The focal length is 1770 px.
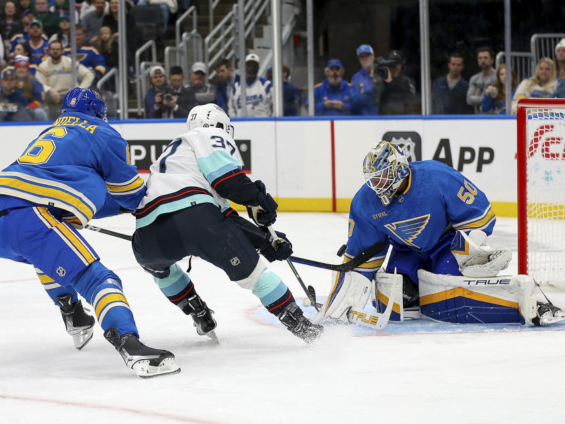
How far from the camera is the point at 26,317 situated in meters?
7.95

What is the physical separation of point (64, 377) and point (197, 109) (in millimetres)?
1318

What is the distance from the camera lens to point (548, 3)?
1402 centimetres

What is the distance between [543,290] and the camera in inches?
329

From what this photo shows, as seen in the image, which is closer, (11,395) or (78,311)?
(11,395)

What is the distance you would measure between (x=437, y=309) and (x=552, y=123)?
3.82 metres

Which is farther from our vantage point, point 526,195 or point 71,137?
point 526,195

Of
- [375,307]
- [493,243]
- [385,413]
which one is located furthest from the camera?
[493,243]

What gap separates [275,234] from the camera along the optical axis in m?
6.59

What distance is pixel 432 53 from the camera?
14.6m

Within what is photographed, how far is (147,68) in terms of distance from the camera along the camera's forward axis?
1617 cm

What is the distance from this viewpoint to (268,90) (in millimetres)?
15328

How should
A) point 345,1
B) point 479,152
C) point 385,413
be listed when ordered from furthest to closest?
point 345,1 > point 479,152 > point 385,413

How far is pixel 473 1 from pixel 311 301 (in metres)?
7.61

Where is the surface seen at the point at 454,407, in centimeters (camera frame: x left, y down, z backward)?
(-47, 54, -487)

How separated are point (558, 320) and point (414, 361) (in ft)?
3.62

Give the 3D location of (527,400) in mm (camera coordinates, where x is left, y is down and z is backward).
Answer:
(-687, 528, -4970)

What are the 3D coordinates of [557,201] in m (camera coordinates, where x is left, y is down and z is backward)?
(-1.71, -0.07, -11.00)

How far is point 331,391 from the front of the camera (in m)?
5.28

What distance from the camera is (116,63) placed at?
16106mm

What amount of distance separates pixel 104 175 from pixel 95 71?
33.2 ft

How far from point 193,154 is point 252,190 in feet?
1.03

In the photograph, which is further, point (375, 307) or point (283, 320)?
point (375, 307)
